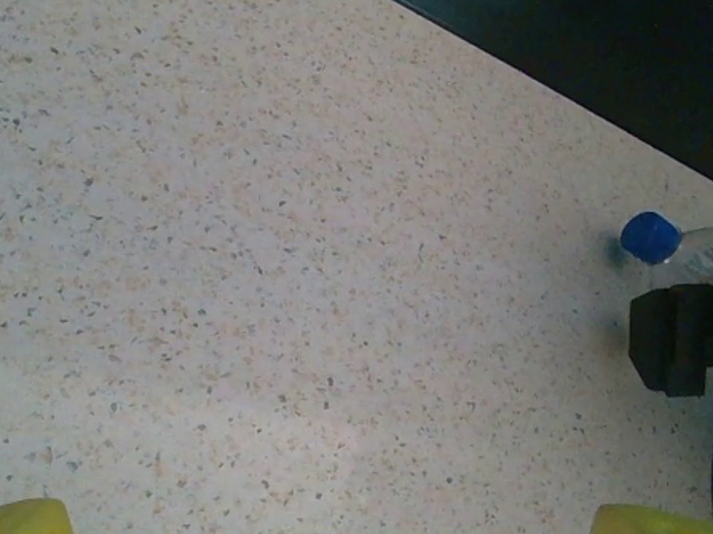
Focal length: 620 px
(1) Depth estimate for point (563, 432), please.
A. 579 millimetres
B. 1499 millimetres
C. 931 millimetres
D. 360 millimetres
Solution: D.
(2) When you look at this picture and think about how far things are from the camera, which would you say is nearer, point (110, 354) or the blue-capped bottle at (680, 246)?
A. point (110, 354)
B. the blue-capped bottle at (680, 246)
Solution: A.
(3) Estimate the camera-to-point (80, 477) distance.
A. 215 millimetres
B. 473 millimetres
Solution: A.
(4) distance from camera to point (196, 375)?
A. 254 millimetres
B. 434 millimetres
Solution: A.
